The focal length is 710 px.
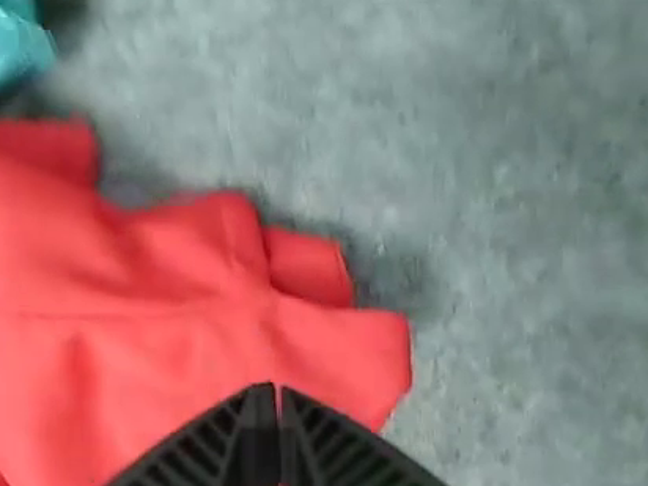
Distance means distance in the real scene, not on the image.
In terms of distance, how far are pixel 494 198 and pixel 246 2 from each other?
9.7 cm

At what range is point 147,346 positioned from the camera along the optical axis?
0.632ft

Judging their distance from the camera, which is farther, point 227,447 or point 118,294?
point 118,294

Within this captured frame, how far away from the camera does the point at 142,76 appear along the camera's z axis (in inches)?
8.67

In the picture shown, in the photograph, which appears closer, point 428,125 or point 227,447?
point 227,447

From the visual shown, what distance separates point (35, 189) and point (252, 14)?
0.267ft

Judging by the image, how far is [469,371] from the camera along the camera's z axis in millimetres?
244

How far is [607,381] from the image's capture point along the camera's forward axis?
0.802 ft

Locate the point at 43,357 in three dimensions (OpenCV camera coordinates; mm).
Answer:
(-76, 31, 190)

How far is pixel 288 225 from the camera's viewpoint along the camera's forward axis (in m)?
0.23

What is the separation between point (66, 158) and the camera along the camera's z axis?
8.37 inches

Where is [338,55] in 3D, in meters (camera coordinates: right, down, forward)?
(0.004, -0.057, 0.220)

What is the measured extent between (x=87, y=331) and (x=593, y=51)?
0.17 meters

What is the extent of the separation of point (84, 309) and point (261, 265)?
49 millimetres

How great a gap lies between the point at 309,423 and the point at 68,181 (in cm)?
12.0

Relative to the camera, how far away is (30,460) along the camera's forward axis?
0.19 metres

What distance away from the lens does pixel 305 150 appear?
0.742ft

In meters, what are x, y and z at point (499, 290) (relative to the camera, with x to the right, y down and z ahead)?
(0.058, 0.016, 0.237)

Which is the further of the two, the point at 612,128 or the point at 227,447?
the point at 612,128

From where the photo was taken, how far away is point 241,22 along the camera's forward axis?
21.7cm
